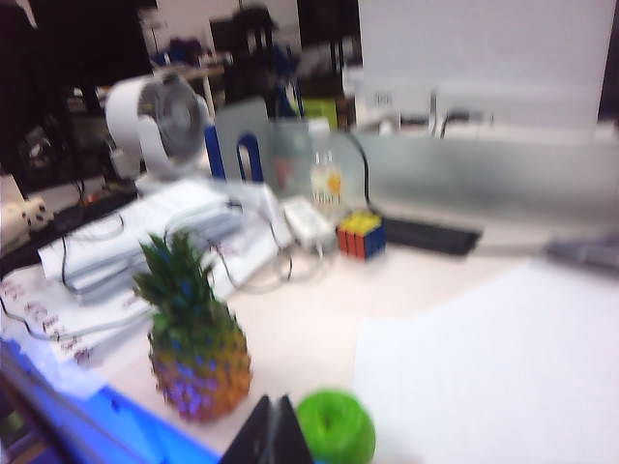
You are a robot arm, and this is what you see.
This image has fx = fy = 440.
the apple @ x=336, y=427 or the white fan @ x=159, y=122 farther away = white fan
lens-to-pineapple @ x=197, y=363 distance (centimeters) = 44.0
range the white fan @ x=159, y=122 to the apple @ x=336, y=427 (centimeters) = 83.4
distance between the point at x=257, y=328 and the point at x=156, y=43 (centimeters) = 400.1
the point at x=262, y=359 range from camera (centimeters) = 56.0
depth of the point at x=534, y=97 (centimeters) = 79.9
